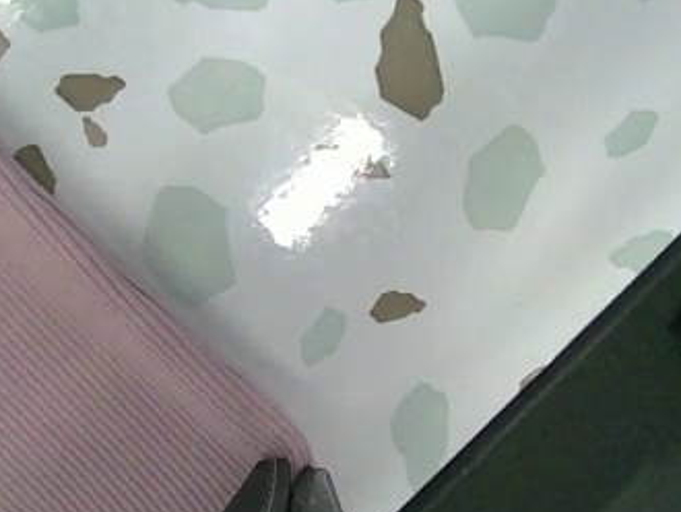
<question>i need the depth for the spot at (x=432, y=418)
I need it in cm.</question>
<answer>Roughly 15.8 centimeters from the viewpoint.</answer>
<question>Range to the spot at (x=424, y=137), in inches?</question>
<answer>Approximately 5.8 inches.</answer>
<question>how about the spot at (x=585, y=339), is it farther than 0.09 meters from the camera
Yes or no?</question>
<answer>Yes</answer>
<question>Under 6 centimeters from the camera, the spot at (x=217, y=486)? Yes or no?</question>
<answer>No</answer>
